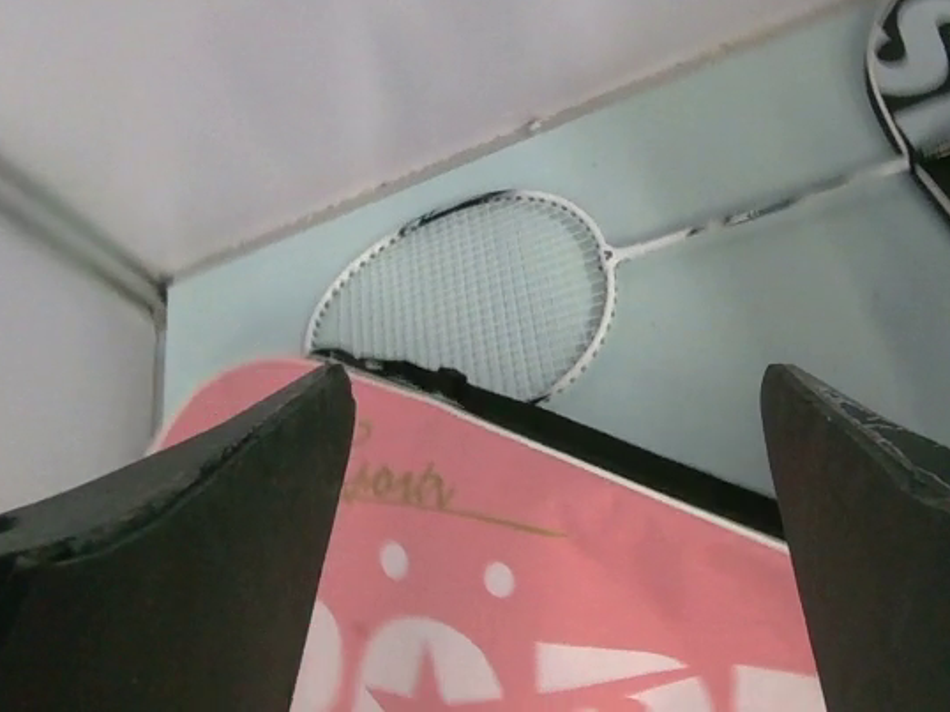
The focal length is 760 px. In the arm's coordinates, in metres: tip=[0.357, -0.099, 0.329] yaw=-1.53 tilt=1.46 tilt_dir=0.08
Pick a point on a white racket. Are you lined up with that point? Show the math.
White racket: pixel (481, 292)
Where the gripper would land, going straight down: (728, 622)
Offset right in the picture ≈ -0.155 m
Offset up in the picture ≈ 0.238 m
Picture right, in the arm's axes = (cos(yaw), sin(yaw)) = (cos(-1.53), sin(-1.53)) = (0.041, -0.999)
Picture up, in the arm's axes = (-sin(yaw), cos(yaw)) = (0.999, 0.041)
Move = offset right × picture right + offset up × picture up = -0.155 × (0.041, -0.999) + 0.238 × (0.999, 0.041) = (0.231, 0.165) m
New position = tip + move = (0.357, -0.099) + (0.231, 0.165) = (0.588, 0.066) m
Length of the move = √(0.231² + 0.165²) = 0.284 m
Lined up (within 0.02 m)? 0.284 ≥ 0.02, so no
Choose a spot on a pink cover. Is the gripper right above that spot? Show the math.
Pink cover: pixel (532, 589)
Where the gripper would land, going straight down: (728, 622)
Offset right in the picture ≈ -0.105 m
Offset up in the picture ≈ 0.022 m
Picture right, in the arm's axes = (cos(yaw), sin(yaw)) = (cos(-1.53), sin(-1.53)) = (0.041, -0.999)
Picture up, in the arm's axes = (-sin(yaw), cos(yaw)) = (0.999, 0.041)
Move = offset right × picture right + offset up × picture up = -0.105 × (0.041, -0.999) + 0.022 × (0.999, 0.041) = (0.018, 0.106) m
New position = tip + move = (0.357, -0.099) + (0.018, 0.106) = (0.375, 0.007) m
Length of the move = √(0.018² + 0.106²) = 0.108 m
Lined up (within 0.02 m)? 0.108 ≥ 0.02, so no
